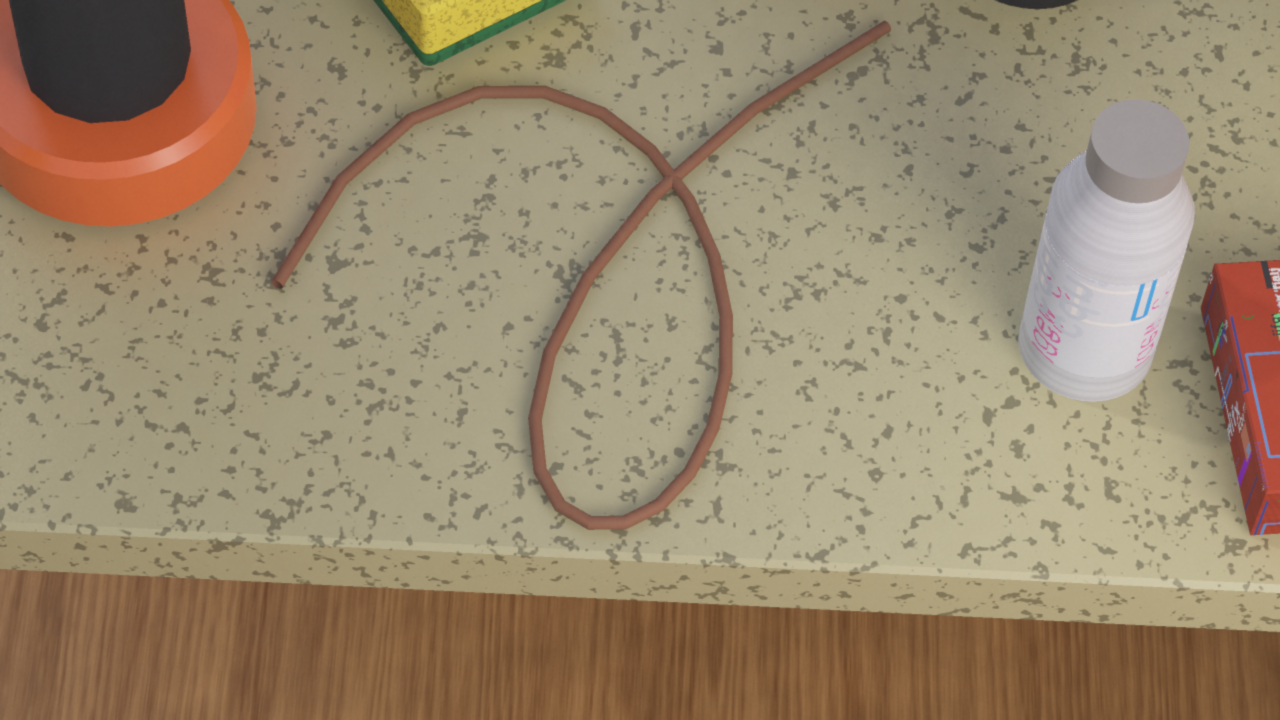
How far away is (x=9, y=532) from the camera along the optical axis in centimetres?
105.8

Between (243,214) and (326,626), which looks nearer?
(243,214)

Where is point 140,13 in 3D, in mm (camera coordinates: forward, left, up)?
(1061, 160, 111)

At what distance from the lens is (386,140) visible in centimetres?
113.7

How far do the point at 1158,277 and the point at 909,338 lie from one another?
10.1cm

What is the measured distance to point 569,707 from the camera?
184.3 cm

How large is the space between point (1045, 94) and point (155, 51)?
31.2cm

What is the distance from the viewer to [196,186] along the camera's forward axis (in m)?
1.114

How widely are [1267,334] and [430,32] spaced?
30.4 cm

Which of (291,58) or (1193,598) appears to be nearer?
(1193,598)

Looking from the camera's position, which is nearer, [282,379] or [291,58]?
[282,379]

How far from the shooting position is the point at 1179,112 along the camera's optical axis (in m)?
1.159

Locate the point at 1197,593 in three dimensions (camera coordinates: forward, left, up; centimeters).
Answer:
(106.1, -17.9, -7.5)

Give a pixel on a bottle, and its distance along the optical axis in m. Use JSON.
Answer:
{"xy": [1109, 255], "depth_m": 1.025}

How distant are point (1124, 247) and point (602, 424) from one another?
7.16 inches

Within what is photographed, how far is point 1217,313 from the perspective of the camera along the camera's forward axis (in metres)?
1.091

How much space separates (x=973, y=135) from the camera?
3.776 ft

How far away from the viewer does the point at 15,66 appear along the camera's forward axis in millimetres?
1111
